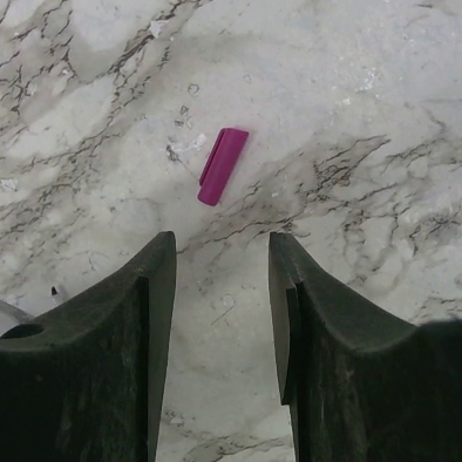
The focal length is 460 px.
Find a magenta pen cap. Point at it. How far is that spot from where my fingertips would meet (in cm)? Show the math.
Where the fingertips would meet: pixel (222, 241), depth: about 14.9 cm
Magenta pen cap: pixel (221, 165), depth: about 23.3 cm
Forward = object depth - fingertip depth = 23.3 - 14.9 = 8.4 cm
Right of the fingertips: about -0.5 cm
Down from the fingertips: about -2.8 cm
Straight-line distance = sqrt(forward^2 + right^2 + down^2) = sqrt(8.4^2 + (-0.5)^2 + (-2.8)^2) = 8.9 cm
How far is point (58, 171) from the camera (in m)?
0.256
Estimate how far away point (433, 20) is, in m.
0.217
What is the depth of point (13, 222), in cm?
26.4
